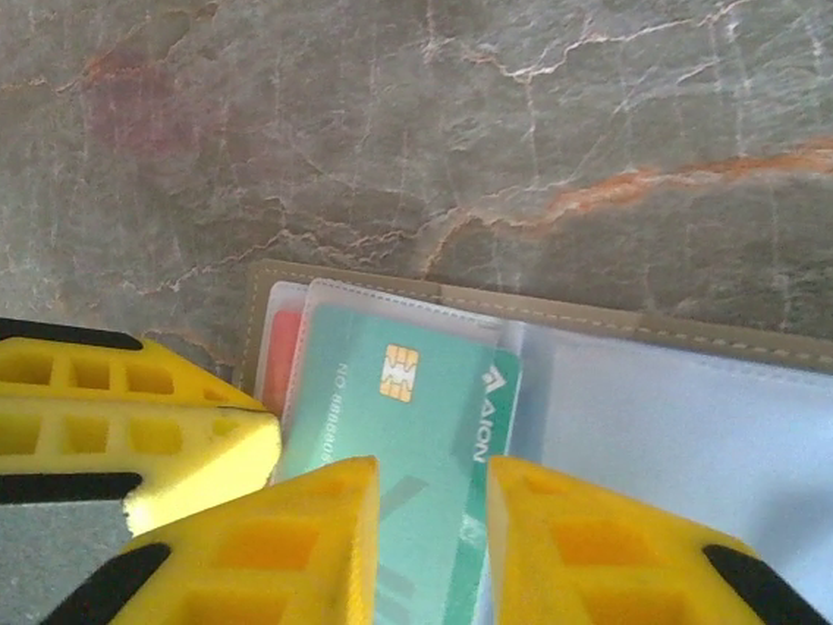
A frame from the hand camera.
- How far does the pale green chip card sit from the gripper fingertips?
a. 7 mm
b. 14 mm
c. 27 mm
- c
